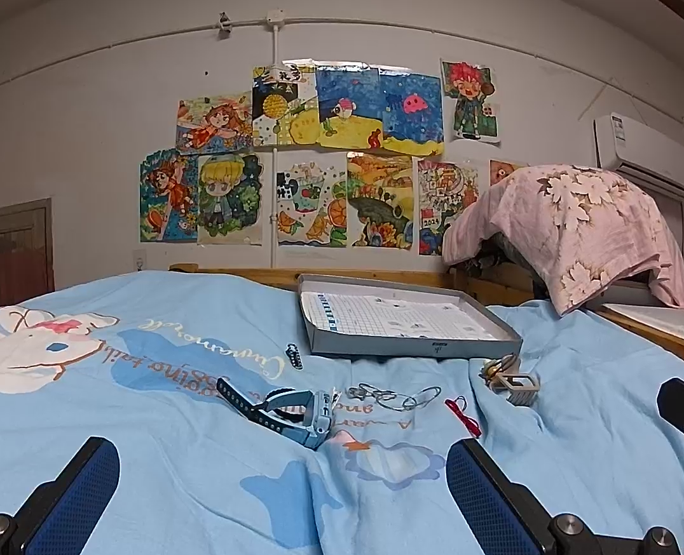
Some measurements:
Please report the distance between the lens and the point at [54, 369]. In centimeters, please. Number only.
27.4
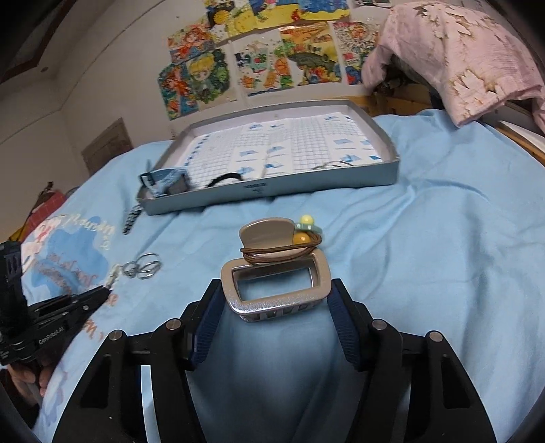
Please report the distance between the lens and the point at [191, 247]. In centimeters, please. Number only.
19.2
